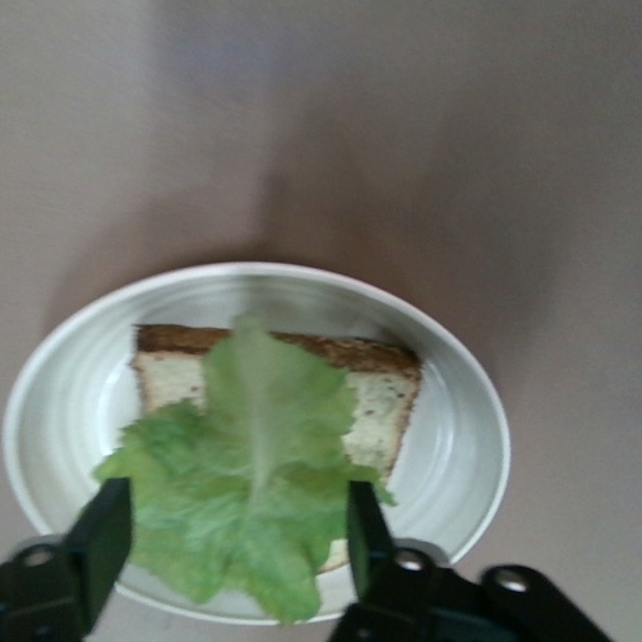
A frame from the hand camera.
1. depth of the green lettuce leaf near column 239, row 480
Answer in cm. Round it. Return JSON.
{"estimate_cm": 15}
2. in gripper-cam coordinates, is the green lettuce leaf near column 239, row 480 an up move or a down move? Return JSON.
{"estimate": "up"}
